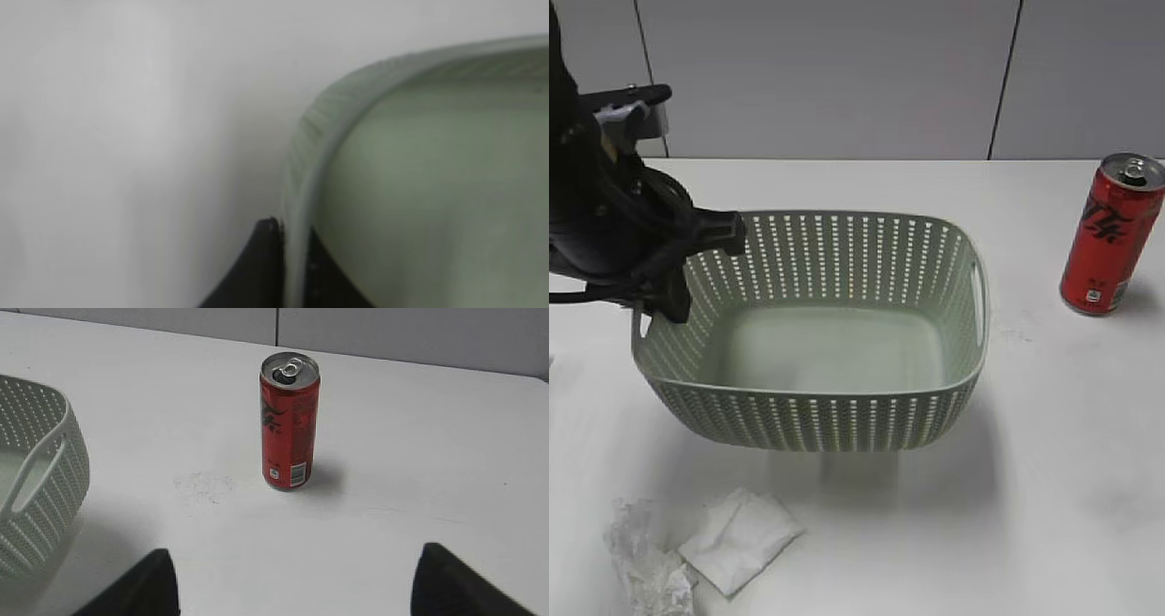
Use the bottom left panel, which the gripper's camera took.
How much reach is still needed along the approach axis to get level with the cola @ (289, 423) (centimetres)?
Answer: 31.0 cm
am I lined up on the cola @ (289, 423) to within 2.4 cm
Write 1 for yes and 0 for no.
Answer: 0
